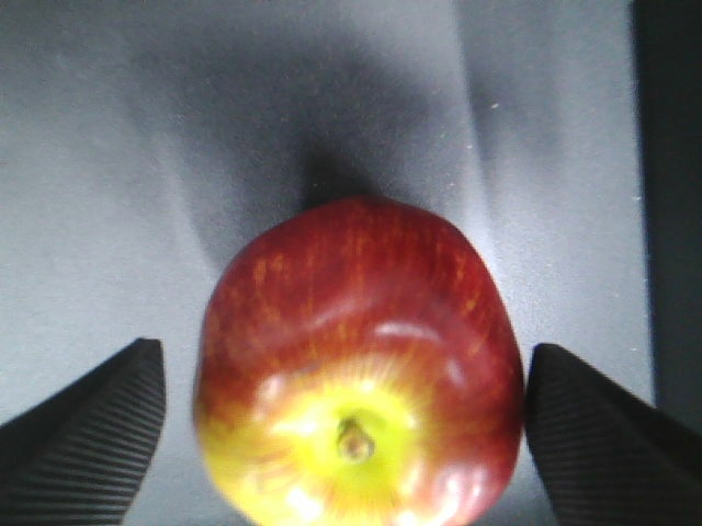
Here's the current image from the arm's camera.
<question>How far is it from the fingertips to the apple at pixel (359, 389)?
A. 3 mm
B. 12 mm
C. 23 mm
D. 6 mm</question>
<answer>C</answer>
